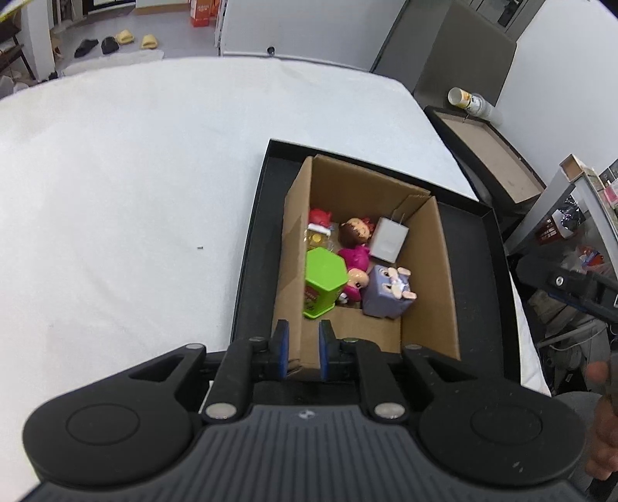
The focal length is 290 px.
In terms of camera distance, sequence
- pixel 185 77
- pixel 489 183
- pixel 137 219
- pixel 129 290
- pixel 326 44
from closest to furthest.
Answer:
pixel 129 290 → pixel 137 219 → pixel 185 77 → pixel 489 183 → pixel 326 44

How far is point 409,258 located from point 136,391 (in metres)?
0.319

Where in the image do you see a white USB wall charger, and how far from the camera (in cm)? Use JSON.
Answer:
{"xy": [389, 243], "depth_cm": 33.6}

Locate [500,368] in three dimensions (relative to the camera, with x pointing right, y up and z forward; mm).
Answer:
(303, -170, 351)

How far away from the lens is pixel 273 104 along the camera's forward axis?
473 millimetres

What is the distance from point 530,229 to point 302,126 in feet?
1.935

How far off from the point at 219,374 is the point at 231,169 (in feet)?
1.144

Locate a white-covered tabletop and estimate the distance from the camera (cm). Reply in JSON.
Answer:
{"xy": [135, 192], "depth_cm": 32.0}

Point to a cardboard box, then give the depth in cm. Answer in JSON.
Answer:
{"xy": [425, 278], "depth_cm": 29.6}

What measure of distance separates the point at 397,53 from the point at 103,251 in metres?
1.700

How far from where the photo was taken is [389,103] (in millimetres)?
591

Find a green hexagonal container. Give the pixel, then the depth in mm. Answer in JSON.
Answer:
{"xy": [323, 281], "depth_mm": 263}

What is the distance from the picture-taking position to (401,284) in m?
0.303

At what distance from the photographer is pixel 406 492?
35 mm

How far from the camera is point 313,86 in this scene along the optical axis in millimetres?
538

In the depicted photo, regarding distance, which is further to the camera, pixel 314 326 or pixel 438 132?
pixel 438 132

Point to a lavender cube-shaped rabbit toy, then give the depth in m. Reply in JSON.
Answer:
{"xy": [388, 295], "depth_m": 0.289}

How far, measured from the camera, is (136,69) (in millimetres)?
440

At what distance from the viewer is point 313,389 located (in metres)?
0.274

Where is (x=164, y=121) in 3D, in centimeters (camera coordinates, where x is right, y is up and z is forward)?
(-23.0, 22.3, 39.0)

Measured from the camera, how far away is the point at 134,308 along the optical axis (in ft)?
0.850

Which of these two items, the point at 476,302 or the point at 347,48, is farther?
the point at 347,48
